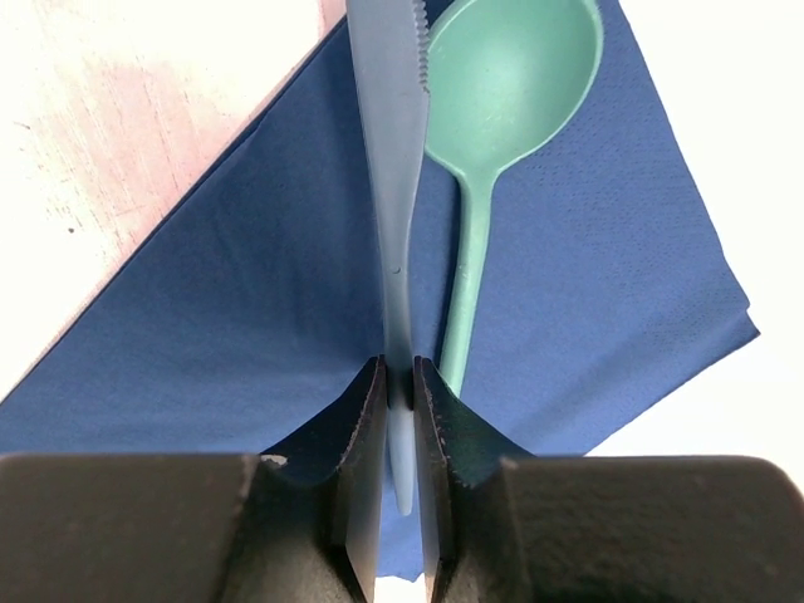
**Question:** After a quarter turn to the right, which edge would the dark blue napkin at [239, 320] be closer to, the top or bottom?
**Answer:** Top

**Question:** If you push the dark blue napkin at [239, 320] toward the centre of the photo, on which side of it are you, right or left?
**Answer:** Left

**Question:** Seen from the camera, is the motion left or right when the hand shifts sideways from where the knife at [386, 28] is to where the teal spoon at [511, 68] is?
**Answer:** Right

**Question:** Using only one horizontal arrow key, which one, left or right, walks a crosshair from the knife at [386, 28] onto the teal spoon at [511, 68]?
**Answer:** Right

